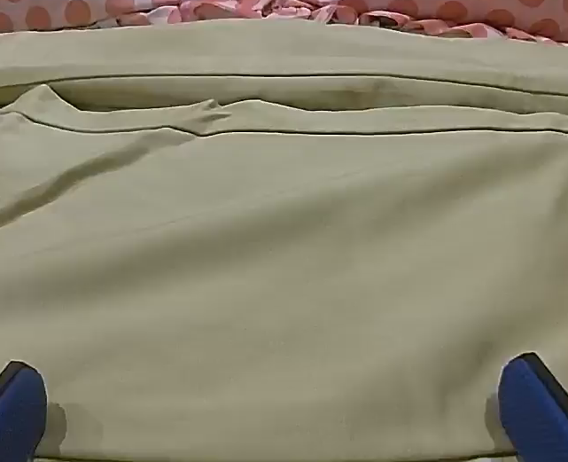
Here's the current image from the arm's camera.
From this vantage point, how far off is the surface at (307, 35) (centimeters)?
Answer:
about 31.8 cm
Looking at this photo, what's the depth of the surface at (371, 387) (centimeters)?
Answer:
about 11.7 cm
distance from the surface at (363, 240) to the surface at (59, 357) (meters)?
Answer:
about 0.097 m
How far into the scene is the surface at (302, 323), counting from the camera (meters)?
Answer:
about 0.138 m
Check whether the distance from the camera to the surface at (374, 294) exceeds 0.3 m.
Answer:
no
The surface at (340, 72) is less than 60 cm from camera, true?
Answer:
yes
